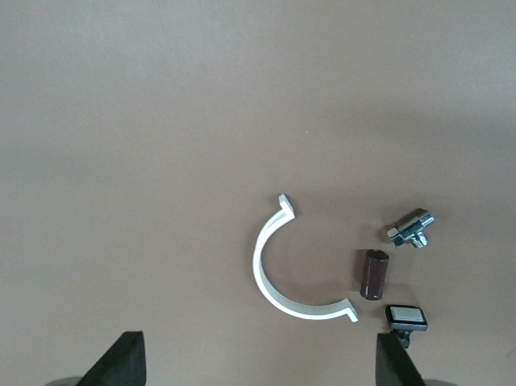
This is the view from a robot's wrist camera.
Query: Would taping a card over the left half of the image leave the white curved bracket mostly uncovered?
(A) no (B) yes
Result: B
Query: Suppose a grasp at the current spot misses the white curved bracket. Seen from the camera, which side of the white curved bracket did the empty grasp land on, right or left?
(A) left (B) right
Result: A
Query: Turning the photo upside down by flipping it top to bottom, on which side would the metal fitting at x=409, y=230 appear, left or right?
(A) left (B) right
Result: B
Query: If the metal fitting were knocked straight sideways toward the closer of the photo's left and right edges, which edge would it head for, left or right?
(A) left (B) right
Result: B
